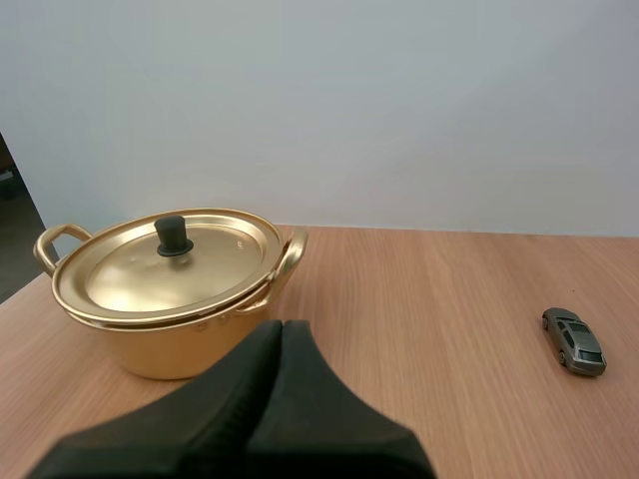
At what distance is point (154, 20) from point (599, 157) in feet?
1.664

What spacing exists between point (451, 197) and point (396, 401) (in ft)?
0.930

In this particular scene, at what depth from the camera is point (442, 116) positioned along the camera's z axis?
0.426 m

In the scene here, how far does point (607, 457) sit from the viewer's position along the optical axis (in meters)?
0.229

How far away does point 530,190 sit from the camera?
1.502ft

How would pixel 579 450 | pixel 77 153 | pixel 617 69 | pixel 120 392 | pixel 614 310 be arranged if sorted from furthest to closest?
pixel 77 153 → pixel 617 69 → pixel 614 310 → pixel 120 392 → pixel 579 450

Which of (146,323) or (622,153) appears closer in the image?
(146,323)

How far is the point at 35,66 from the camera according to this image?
0.441 metres

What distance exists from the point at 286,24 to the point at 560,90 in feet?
0.960

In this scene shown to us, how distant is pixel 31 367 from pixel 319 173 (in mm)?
336

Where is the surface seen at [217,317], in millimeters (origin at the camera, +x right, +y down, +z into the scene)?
(-73, 53, 259)

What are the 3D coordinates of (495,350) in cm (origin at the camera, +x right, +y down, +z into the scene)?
(13.4, 8.9, 30.6)

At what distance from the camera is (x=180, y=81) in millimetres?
436

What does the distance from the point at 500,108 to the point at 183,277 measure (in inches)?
14.29

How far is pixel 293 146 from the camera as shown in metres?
0.461

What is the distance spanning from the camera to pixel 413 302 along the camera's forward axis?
0.360 metres

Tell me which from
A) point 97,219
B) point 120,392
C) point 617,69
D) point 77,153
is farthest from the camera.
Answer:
point 97,219

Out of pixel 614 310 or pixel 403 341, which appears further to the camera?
pixel 614 310

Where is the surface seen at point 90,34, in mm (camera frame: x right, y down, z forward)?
(-257, -223, 419)

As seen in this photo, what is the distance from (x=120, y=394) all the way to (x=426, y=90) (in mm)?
397

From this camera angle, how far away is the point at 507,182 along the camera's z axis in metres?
0.456

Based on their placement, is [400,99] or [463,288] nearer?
[463,288]

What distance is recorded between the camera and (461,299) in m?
0.362
